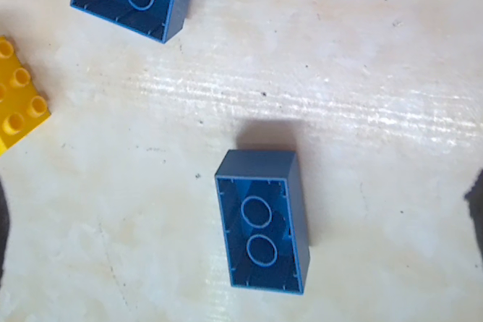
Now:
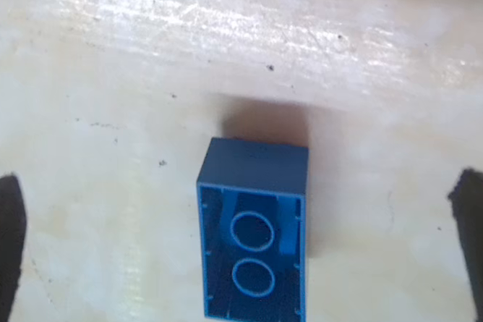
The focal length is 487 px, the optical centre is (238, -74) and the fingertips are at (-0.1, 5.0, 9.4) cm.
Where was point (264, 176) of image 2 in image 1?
[262, 169]
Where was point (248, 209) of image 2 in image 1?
[252, 194]
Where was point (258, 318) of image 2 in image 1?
[269, 284]
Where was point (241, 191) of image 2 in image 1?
[245, 179]
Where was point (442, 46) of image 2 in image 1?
[376, 66]
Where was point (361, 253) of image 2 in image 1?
[349, 239]
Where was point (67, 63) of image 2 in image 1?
[128, 104]
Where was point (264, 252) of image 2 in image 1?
[267, 228]
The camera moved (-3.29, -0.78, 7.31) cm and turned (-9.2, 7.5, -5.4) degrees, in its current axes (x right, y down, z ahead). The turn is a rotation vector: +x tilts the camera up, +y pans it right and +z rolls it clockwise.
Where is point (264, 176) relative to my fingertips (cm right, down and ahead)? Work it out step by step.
In image 1: (262, 169)
Lens distortion: small
Corrected for the turn = (262, 169) rotated by (9.2, -7.5, 5.4) degrees = (180, 77)
Parallax in y = 77 − 176 = -99 px
Pixels from centre = 77 − (-74) = 151 px
Depth = (focal length × move down − pixels from centre × move ahead) ÷ parallax = (487 × (-0.78) − 151 × 7.31) ÷ (-99) = (-379.86 − 1103.81) ÷ (-99) = -1483.67 ÷ (-99) = 15.0 cm
Right of the camera ≈ 0.8 cm
Down from the camera ≈ 7.2 cm
Offset = (right, down, depth) − fingertips = (0.8, 7.2, 15.0) − (-0.1, 5.0, 9.4) = (0.9, 2.2, 5.6) cm
Would the fingertips close on that exact spot? no
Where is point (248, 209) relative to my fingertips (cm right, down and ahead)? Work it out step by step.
In image 1: (252, 194)
Lens distortion: small
Corrected for the turn = (252, 194) rotated by (9.2, -7.5, 5.4) degrees = (169, 98)
Parallax in y = 98 − 209 = -111 px
Pixels from centre = 98 − (-74) = 172 px
Depth = (focal length × move down − pixels from centre × move ahead) ÷ parallax = (487 × (-0.78) − 172 × 7.31) ÷ (-111) = (-379.86 − 1257.32) ÷ (-111) = -1637.18 ÷ (-111) = 14.7 cm
Right of the camera ≈ 0.3 cm
Down from the camera ≈ 8.0 cm
Offset = (right, down, depth) − fingertips = (0.3, 8.0, 14.7) − (-0.1, 5.0, 9.4) = (0.4, 3.0, 5.3) cm
Would the fingertips close on that exact spot? no
